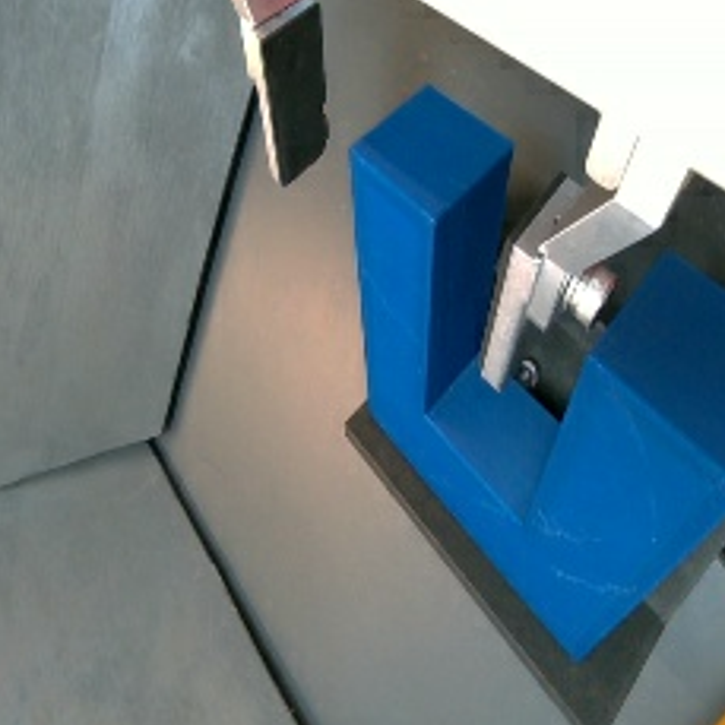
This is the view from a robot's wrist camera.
If you measured from the camera, would the point at column 264, row 220 or the point at column 485, row 590 be closer?
1. the point at column 264, row 220 2. the point at column 485, row 590
Answer: 2. the point at column 485, row 590
Is the point at column 381, row 343 more in the foreground than the point at column 574, row 599?
1. Yes 2. No
Answer: 2. No
What is the depth value of the point at column 248, row 666?
1. 71.1 centimeters 2. 29.5 centimeters 3. 45.8 centimeters
Answer: 2. 29.5 centimeters
how far behind the point at column 644, row 470, depth-wise, is the point at column 7, row 644?
1. 22.2 centimeters 2. 11.7 centimeters
Answer: 1. 22.2 centimeters
If you measured straight from the point at column 7, row 644 to the point at column 264, row 220 with a ruler, what would you get?
1. 26.3 centimeters 2. 16.3 centimeters 3. 42.5 centimeters
Answer: 1. 26.3 centimeters
